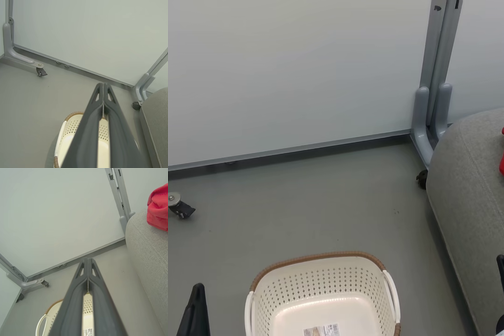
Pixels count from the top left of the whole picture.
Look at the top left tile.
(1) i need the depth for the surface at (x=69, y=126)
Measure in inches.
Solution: 20.1
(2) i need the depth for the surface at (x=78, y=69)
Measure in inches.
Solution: 37.7
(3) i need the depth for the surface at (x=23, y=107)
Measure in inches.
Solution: 23.1
